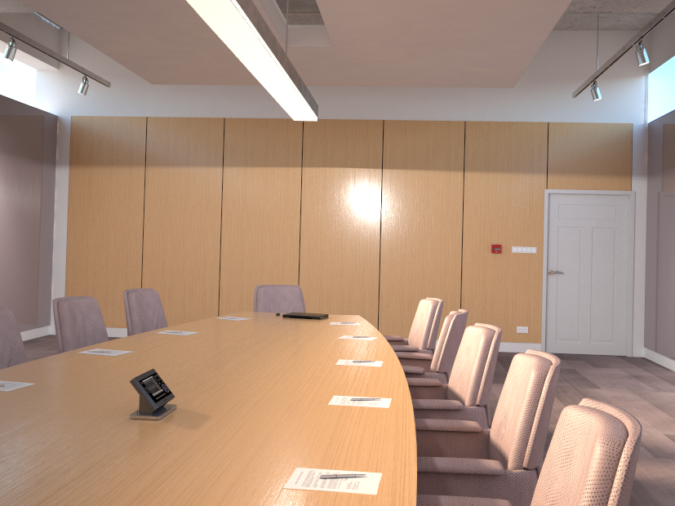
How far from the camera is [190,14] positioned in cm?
554

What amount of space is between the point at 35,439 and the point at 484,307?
7880 millimetres

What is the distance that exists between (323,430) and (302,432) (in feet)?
0.24

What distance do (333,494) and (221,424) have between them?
0.74m

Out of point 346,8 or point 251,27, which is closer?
point 251,27

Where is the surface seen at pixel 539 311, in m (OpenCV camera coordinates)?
(2.66, 0.76, 9.48)

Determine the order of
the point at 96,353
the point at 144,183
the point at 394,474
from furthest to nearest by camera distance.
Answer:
the point at 144,183 > the point at 96,353 > the point at 394,474

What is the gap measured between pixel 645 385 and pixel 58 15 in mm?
6460

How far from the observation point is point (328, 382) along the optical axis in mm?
3198

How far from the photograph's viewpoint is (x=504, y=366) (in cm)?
839

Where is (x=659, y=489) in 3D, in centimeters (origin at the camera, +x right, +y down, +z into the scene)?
(185, 136, 417)

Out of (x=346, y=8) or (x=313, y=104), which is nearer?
(x=346, y=8)

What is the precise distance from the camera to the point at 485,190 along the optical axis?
953cm

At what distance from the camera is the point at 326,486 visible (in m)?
1.83

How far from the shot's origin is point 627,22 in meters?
9.00

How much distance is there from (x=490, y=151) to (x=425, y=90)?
119 cm

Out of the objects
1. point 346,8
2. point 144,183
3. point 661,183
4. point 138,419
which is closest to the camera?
point 138,419

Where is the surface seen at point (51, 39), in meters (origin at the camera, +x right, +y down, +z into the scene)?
(-3.90, -2.91, 9.86)

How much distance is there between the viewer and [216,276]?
988cm

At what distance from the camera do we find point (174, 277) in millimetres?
9943

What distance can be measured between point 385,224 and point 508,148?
6.26ft

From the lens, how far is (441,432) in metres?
3.05
